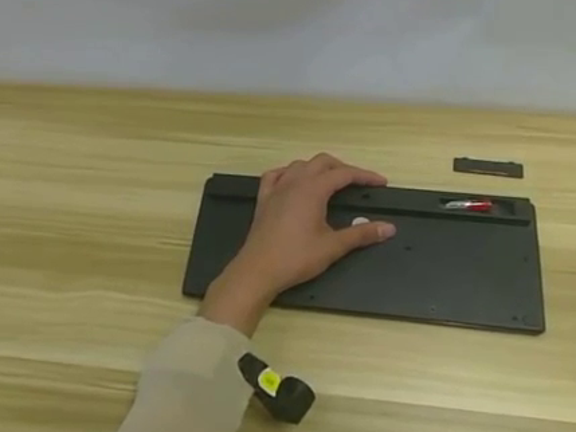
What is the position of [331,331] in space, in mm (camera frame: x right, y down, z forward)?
(33, 98, 555)

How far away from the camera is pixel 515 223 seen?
1.898ft

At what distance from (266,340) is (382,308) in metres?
0.095

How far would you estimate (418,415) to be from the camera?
0.531m

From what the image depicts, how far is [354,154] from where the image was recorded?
62.7 centimetres

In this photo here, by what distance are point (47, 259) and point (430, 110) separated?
380mm

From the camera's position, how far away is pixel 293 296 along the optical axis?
0.568 metres

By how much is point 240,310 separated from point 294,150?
0.199 meters

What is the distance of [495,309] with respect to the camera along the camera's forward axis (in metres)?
0.554

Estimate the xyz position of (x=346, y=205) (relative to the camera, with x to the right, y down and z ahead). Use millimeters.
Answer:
(50, -11, 595)

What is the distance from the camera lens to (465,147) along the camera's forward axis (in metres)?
0.632

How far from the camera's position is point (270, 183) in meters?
0.580

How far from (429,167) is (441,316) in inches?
5.97

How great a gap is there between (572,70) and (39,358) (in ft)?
1.720

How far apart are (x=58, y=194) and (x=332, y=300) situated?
0.881ft

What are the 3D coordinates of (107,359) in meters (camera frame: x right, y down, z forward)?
(-0.143, 0.124, 0.550)

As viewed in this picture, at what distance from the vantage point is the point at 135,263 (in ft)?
1.928

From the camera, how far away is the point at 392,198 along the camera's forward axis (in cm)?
59.0
